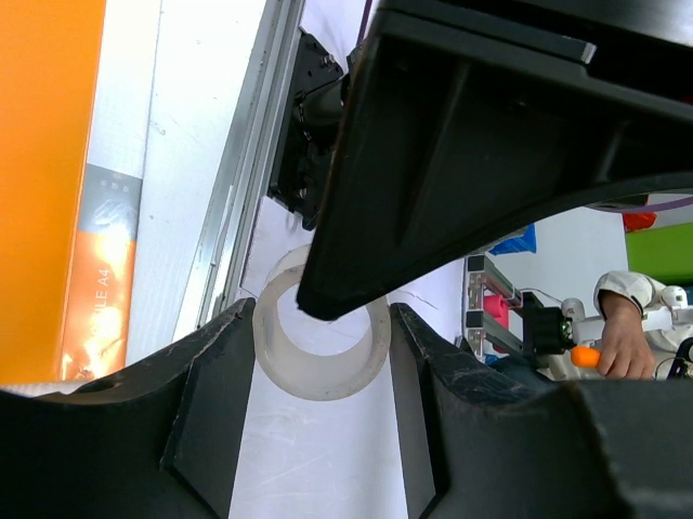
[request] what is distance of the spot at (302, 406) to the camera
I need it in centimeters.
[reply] about 39.8 cm
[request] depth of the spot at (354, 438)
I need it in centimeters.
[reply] about 45.7 cm
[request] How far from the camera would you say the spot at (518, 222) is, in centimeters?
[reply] about 10.4 cm
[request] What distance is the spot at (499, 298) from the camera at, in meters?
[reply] about 0.803 m
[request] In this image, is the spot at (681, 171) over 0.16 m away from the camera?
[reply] no
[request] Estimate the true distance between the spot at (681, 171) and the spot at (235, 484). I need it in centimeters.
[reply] about 12.0 cm
